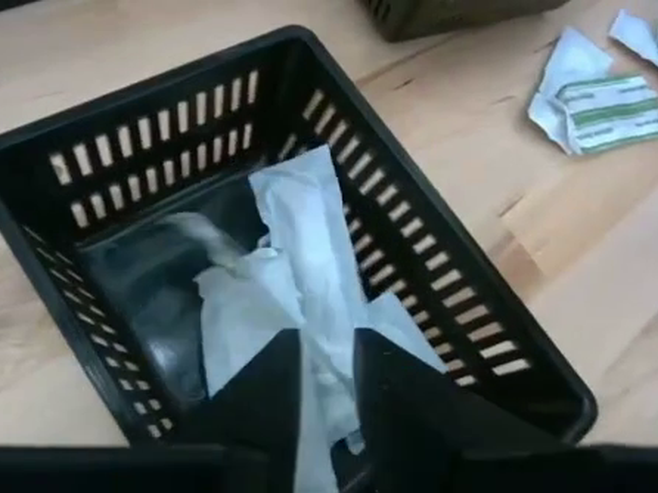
- lateral gap from the gripper to the white packet located at (306,282): Left 4 mm.
- the white packet located at (306,282) forward offset from the fingertips along the approach axis: 58 mm.
